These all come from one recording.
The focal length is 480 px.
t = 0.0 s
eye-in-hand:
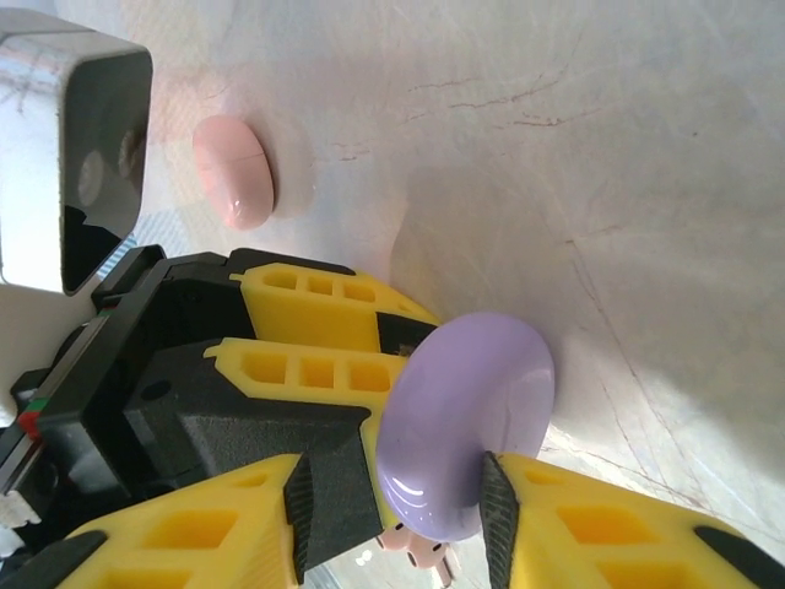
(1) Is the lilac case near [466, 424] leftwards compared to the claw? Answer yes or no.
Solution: No
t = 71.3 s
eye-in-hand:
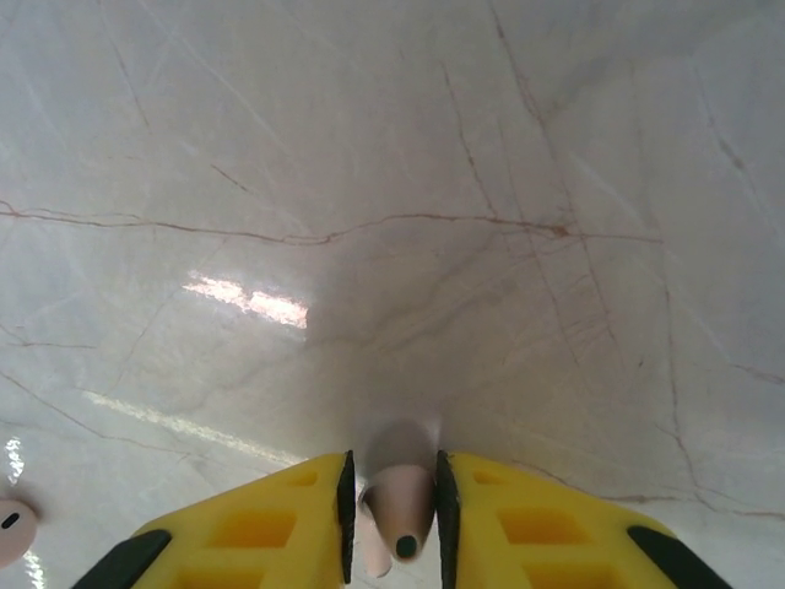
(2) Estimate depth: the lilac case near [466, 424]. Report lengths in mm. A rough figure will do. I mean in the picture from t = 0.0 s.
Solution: 91 millimetres
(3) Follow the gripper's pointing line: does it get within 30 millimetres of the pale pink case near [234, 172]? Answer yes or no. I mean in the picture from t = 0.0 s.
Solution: No
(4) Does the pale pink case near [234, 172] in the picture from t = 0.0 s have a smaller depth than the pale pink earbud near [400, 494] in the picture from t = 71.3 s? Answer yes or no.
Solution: No
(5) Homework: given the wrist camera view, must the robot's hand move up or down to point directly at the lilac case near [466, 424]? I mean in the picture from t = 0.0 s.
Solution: Up
